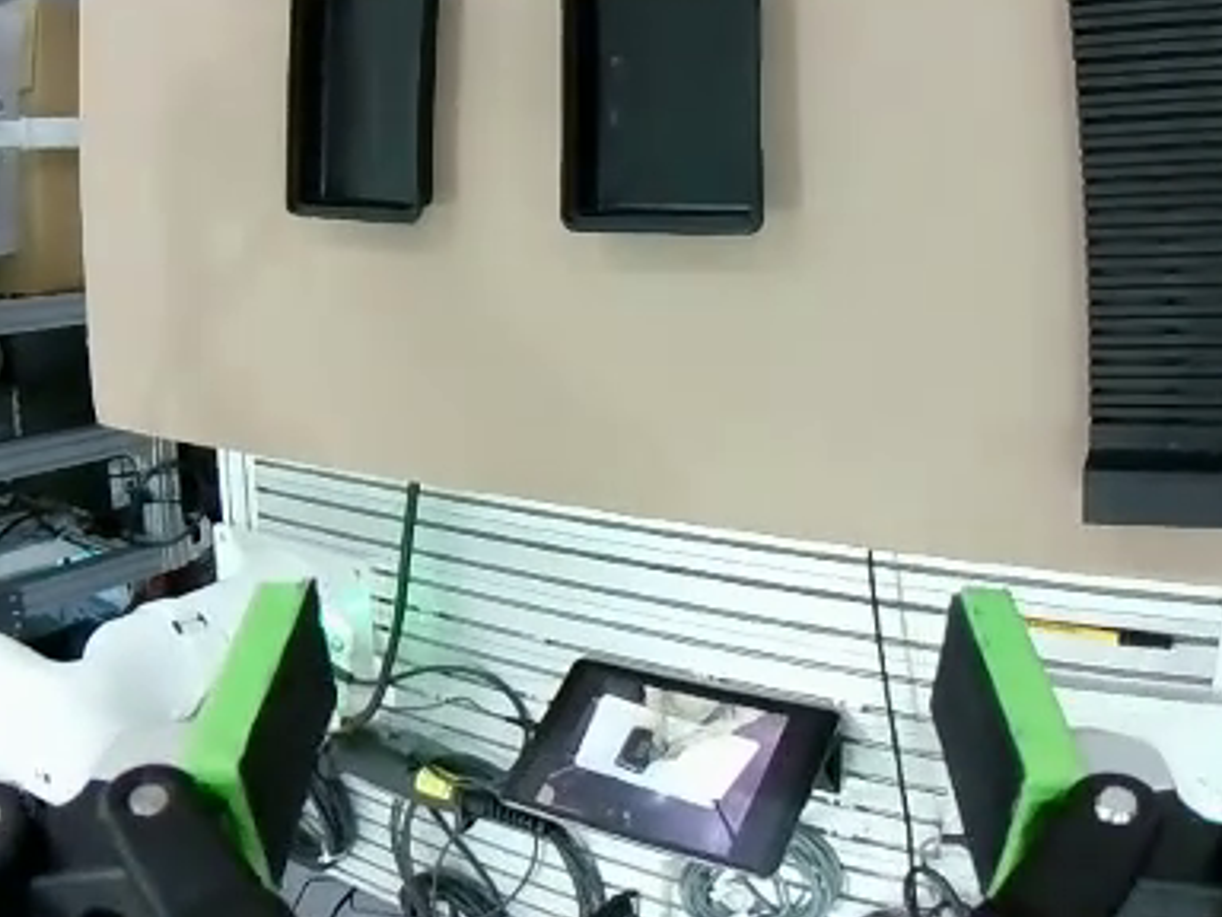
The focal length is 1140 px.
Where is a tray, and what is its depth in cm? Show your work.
Position in the image: (663, 154)
Edge pixels: (564, 76), (758, 76)
Apparent span = 758 - 564 = 194 px
Real span: about 12.5 cm
Distance = focal length * real span / apparent span = 1140 * 12.5 / 194 = 73.5 cm
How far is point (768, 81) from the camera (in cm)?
68.1
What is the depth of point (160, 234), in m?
0.998
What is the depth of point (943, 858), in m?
0.777
